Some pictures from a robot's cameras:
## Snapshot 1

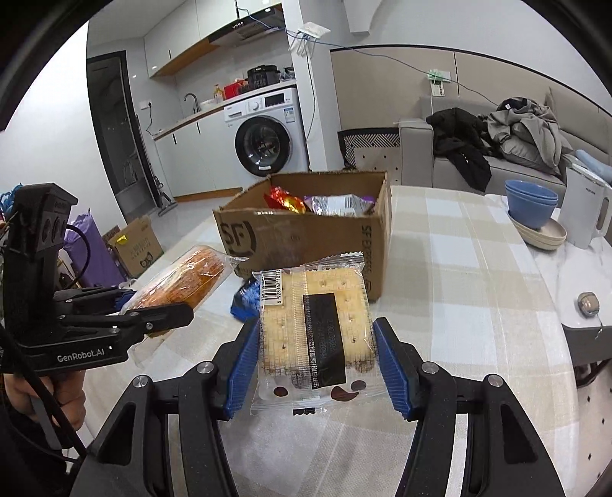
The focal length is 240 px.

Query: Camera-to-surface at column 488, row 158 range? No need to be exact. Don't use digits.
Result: one thousand one hundred forty-seven millimetres
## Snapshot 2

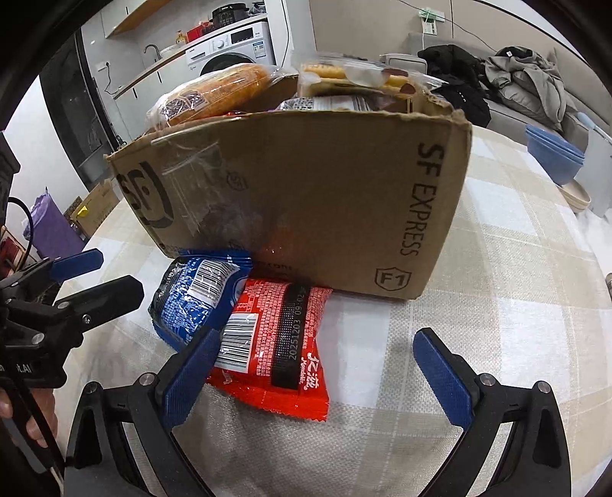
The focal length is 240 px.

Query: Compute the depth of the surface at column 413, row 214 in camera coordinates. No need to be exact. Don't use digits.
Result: eighty-seven millimetres
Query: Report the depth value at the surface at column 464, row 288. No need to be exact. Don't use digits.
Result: one hundred forty-five millimetres
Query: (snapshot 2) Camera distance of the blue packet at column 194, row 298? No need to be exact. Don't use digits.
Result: one hundred twenty-one millimetres
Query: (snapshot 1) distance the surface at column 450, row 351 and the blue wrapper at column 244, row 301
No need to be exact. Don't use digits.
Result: two hundred thirty-nine millimetres
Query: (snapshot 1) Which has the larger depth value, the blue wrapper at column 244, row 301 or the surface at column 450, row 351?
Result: the blue wrapper at column 244, row 301
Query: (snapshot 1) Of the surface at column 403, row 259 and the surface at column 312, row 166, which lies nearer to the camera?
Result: the surface at column 403, row 259
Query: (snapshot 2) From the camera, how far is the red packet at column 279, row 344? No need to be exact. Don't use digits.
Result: one hundred ten millimetres
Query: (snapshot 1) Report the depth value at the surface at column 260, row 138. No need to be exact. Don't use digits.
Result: one thousand seven hundred thirty-three millimetres
